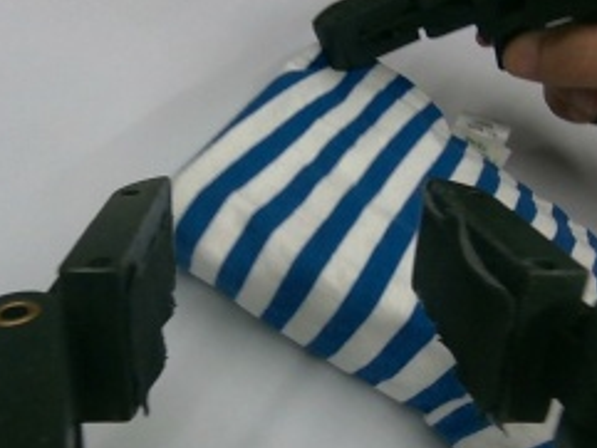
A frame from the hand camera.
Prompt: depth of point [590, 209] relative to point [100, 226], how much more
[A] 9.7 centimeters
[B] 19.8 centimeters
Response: B

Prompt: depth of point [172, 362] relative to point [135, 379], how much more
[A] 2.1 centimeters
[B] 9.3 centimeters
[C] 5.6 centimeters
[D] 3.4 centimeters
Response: B

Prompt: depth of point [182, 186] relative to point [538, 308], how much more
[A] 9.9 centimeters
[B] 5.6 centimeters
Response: A

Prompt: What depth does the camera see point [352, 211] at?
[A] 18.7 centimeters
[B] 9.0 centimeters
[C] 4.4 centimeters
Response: A

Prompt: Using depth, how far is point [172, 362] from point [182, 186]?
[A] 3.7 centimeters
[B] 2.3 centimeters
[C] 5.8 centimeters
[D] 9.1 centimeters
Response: C

